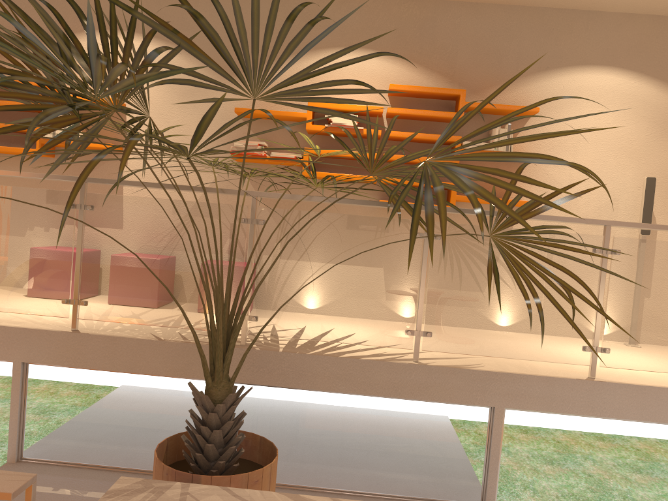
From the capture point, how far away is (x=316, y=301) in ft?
10.8

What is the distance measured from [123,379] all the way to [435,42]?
3394 millimetres

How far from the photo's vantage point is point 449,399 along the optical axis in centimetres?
326

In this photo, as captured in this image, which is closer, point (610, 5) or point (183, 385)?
point (183, 385)

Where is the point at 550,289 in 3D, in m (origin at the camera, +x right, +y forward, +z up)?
(1.22, 3.25, -0.22)

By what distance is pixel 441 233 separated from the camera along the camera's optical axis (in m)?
1.58

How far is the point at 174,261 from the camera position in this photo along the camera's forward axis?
3330 millimetres

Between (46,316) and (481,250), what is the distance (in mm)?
2536

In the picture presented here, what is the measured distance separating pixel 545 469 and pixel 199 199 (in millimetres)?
3197

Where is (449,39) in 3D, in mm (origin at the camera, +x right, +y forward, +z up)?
(924, 4616, 1684)

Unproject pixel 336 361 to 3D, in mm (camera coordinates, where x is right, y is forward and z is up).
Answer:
(17, 3282, -631)

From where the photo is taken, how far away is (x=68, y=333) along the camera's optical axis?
3.34m

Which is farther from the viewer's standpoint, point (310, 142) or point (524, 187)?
point (524, 187)

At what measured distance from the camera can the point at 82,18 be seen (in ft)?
7.23

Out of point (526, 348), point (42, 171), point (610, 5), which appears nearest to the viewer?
point (526, 348)

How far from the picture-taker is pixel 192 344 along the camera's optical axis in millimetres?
3311

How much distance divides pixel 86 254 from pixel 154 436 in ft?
3.71

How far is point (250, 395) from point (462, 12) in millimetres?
3368

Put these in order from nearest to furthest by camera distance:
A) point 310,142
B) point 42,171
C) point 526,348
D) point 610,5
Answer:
point 526,348, point 310,142, point 610,5, point 42,171

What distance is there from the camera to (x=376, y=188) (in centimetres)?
469

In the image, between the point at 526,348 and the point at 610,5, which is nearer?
the point at 526,348

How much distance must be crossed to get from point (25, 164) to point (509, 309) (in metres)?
4.00

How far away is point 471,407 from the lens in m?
3.30
